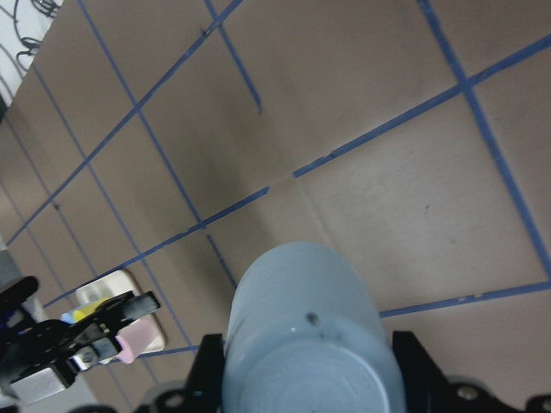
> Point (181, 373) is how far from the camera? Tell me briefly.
Estimated at 0.832 meters.
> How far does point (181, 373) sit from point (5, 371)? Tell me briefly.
approx 0.510 meters
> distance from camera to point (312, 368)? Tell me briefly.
Looks like 0.134 meters.
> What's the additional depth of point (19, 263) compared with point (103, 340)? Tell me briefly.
About 0.644 meters.
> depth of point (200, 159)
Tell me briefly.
Looks like 0.622 meters.
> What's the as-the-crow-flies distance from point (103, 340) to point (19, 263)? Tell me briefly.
Approximately 0.809 meters.
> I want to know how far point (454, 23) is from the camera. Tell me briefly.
It's 0.400 meters away.
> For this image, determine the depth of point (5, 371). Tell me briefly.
Depth: 0.363 meters.
